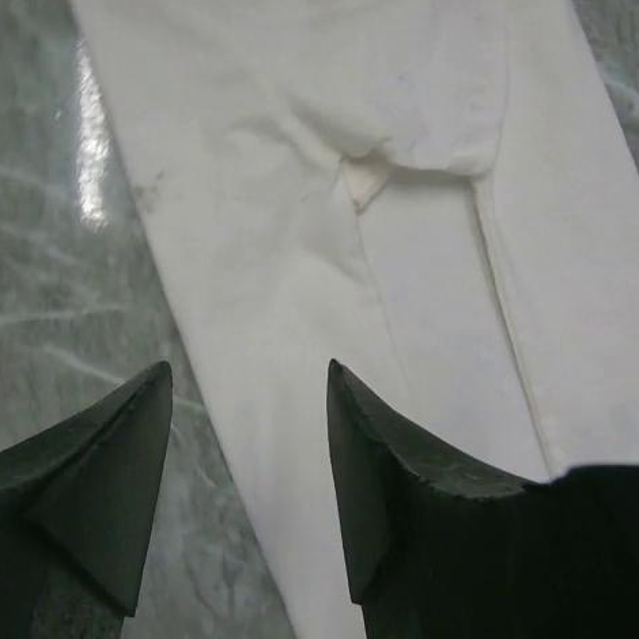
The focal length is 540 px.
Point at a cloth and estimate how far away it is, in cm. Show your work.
Pixel: (384, 177)
Endpoints: (180, 324), (633, 162)
Span in the image = √((633 - 180)² + (324 - 162)²) = 481 px
Actual span ≈ 27.0 cm
Depth = focal length × actual span / span in the image = 540 × 27.0 / 481 = 30.3 cm
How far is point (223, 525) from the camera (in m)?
0.296
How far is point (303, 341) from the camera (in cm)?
29.4
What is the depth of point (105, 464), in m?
0.090
